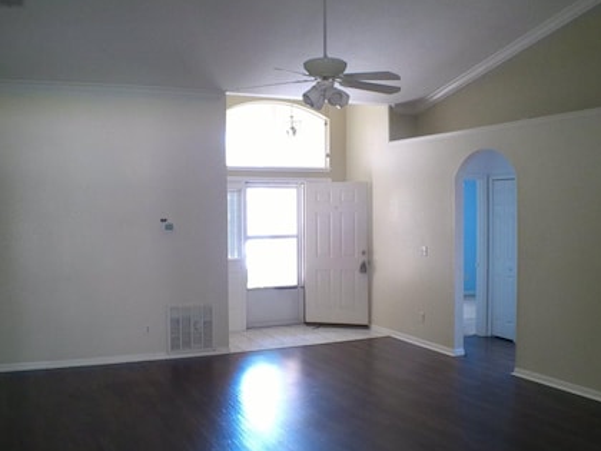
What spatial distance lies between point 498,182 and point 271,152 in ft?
10.2

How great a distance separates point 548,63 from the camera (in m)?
5.32

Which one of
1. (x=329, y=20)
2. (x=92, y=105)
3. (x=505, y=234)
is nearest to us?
(x=329, y=20)

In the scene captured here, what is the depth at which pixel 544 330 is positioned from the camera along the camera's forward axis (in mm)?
5059

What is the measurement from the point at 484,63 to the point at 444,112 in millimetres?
922

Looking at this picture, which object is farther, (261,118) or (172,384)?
(261,118)

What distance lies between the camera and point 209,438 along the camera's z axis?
150 inches

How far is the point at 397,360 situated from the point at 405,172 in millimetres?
2316

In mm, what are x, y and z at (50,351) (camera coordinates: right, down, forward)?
(-2542, 1278, 5479)

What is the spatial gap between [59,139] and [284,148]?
3.20 m

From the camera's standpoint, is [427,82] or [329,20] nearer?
[329,20]

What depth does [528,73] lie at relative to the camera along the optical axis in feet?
18.2

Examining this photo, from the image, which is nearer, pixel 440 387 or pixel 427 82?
pixel 440 387

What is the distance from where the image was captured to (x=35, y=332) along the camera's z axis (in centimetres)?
541

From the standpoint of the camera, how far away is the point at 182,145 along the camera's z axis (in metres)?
5.84

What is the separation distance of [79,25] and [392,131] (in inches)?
161

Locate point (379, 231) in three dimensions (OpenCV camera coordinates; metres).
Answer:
(1.07, 0.07, 7.26)

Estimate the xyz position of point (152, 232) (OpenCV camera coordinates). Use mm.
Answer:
(-1592, 73, 5757)

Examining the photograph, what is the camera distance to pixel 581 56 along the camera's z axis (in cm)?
501

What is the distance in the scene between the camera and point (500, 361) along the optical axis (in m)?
5.80

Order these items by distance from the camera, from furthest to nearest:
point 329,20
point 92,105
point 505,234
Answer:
point 505,234
point 92,105
point 329,20

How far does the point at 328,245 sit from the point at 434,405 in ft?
10.9

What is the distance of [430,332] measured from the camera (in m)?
6.37
